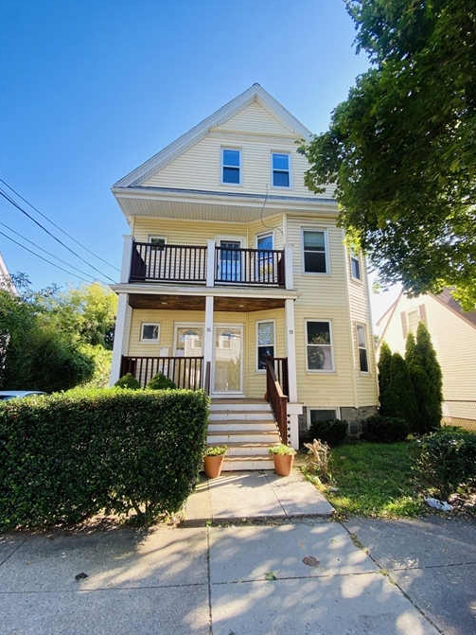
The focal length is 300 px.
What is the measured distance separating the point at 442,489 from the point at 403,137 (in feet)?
18.8

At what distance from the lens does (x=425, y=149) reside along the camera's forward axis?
16.0ft

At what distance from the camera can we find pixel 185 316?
9.66 meters

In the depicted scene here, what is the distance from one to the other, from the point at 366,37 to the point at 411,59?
1216mm

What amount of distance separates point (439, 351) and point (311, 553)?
49.6 ft

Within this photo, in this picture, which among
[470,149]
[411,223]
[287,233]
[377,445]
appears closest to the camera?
[470,149]

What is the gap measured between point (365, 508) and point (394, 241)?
18.2ft

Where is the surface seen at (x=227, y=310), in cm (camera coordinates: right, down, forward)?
(-33, -22, 981)

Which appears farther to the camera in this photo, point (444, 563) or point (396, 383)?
point (396, 383)

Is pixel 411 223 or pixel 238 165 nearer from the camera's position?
pixel 411 223

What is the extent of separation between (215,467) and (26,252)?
632 inches

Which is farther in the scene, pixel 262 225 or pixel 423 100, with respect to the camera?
pixel 262 225

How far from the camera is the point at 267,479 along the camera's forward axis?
18.4 feet

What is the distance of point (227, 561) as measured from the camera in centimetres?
318

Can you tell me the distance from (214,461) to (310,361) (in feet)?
15.7

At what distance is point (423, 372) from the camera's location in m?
10.8

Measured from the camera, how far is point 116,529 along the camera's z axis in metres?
3.81

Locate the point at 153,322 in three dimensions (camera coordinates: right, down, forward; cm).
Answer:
(-270, 15, 961)

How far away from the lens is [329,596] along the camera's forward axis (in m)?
2.65

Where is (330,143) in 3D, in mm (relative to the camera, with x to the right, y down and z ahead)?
(1814, -3398, 5780)

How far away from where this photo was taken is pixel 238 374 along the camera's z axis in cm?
964

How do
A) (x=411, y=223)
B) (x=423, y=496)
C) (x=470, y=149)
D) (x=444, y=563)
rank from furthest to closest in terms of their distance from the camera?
(x=411, y=223)
(x=423, y=496)
(x=470, y=149)
(x=444, y=563)

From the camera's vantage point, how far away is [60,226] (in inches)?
581
